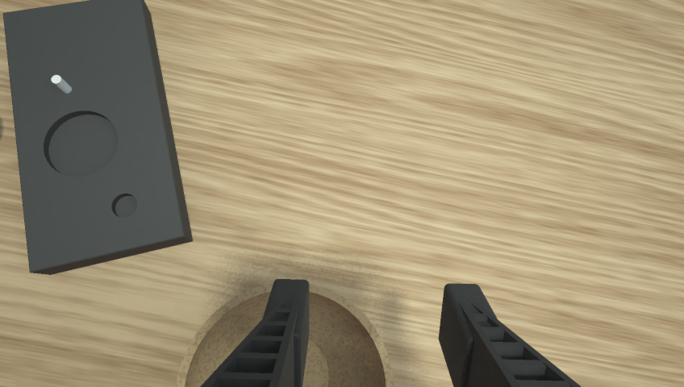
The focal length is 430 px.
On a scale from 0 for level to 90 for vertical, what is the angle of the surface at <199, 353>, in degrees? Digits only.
75

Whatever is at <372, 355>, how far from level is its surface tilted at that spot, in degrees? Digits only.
70

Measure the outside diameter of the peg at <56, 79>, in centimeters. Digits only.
0.4

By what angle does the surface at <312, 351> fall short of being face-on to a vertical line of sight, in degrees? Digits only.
0

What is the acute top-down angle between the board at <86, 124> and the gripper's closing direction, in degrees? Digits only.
74

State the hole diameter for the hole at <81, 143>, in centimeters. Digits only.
3.4

